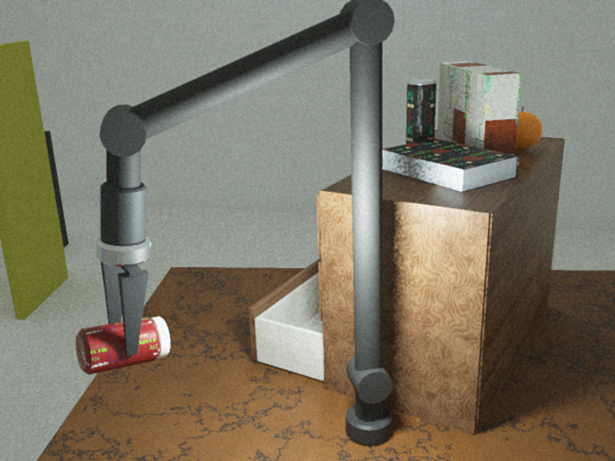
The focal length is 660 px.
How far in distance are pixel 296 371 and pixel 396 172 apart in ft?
1.322

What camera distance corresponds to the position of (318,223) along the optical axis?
1070mm

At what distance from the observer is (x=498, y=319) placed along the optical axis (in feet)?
3.428

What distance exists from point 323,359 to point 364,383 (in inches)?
7.46

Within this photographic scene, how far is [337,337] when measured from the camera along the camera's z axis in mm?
1111

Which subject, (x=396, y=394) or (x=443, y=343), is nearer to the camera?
(x=443, y=343)

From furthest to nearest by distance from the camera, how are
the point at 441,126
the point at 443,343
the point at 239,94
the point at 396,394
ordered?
the point at 441,126 → the point at 396,394 → the point at 443,343 → the point at 239,94

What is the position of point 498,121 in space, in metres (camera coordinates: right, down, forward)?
(0.320, -0.184, 1.120)

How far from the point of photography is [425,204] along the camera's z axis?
95.6cm

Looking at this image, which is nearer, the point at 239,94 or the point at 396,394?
the point at 239,94

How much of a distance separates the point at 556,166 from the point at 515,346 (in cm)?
35.9

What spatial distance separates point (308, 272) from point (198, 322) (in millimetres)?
267

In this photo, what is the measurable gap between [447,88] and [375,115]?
469 mm

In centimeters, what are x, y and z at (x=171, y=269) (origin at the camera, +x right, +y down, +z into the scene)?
(-35.1, 10.1, 168.6)

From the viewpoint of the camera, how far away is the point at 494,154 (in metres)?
1.077

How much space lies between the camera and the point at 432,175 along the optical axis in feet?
3.452

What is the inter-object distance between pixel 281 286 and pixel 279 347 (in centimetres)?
13.6

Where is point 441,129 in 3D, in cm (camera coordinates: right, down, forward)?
(26.6, -20.1, 131.9)

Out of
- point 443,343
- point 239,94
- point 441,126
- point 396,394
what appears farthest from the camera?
point 441,126

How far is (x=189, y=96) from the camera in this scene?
79.5 centimetres

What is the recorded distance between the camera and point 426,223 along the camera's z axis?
3.155 ft

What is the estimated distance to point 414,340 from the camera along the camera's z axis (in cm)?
103.6

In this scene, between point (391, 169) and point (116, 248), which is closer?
point (116, 248)
